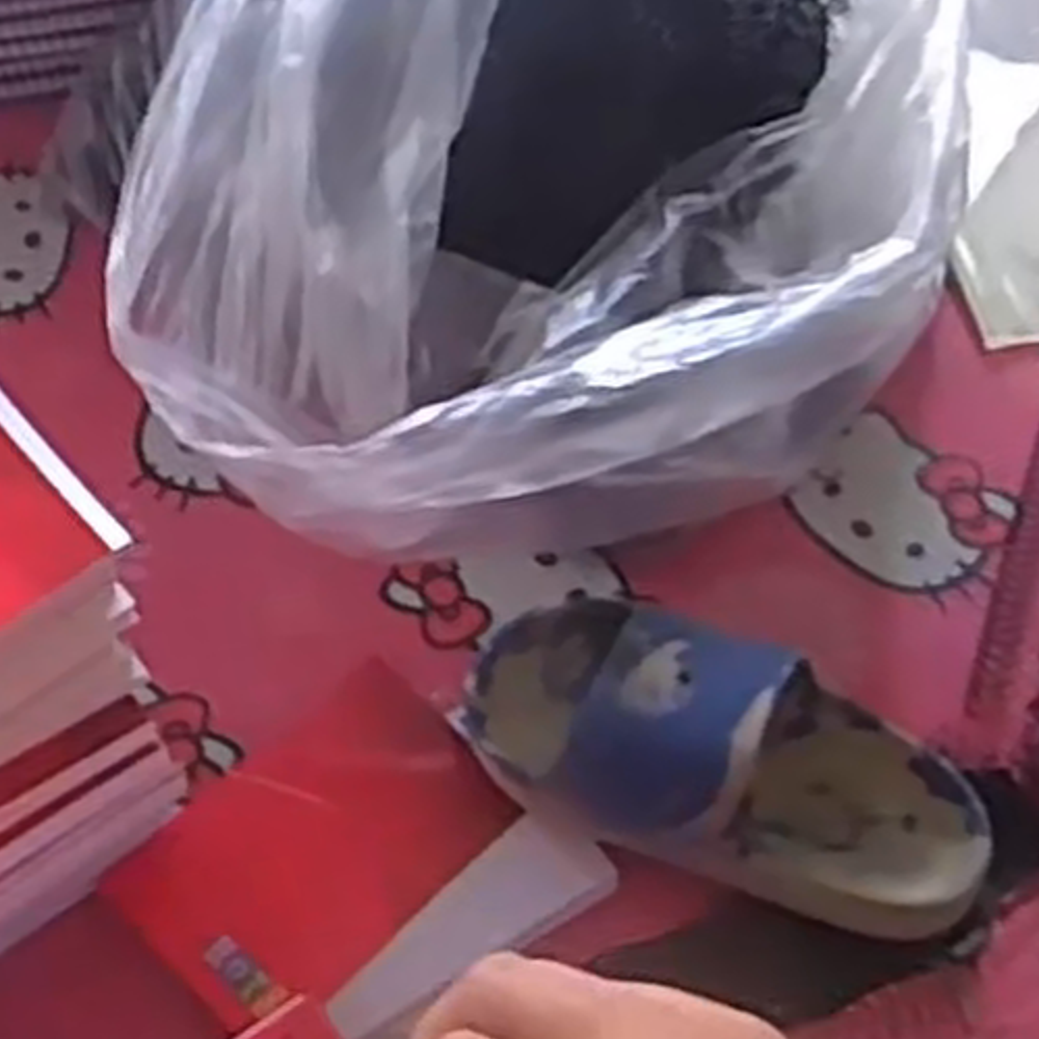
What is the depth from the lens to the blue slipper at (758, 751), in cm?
55.0
